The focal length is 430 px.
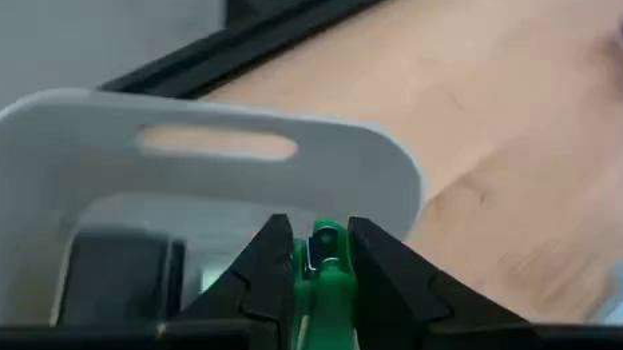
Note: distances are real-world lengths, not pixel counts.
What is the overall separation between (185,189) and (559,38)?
0.263m

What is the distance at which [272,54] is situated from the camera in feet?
0.786

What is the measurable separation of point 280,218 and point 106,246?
0.220 ft

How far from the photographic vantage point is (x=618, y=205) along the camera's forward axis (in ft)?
0.854

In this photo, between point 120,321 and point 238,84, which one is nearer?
point 120,321

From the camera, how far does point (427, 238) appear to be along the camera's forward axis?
0.227 meters

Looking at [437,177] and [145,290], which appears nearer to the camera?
[145,290]

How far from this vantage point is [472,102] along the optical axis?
0.262m

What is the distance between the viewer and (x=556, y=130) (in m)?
0.269

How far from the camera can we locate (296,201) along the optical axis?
0.202 meters

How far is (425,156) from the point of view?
24.3cm

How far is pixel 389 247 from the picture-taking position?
0.088 m

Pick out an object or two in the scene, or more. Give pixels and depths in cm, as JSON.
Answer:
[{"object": "small green stapler", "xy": [322, 298], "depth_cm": 9.0}]

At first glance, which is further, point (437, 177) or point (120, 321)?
point (437, 177)

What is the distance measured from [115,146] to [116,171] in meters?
0.021

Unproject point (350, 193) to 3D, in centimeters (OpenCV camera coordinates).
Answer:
(1.6, 0.7, 18.0)

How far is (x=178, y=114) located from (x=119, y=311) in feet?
0.213

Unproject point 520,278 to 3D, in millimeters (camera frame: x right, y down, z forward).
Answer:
(106, 52, 231)
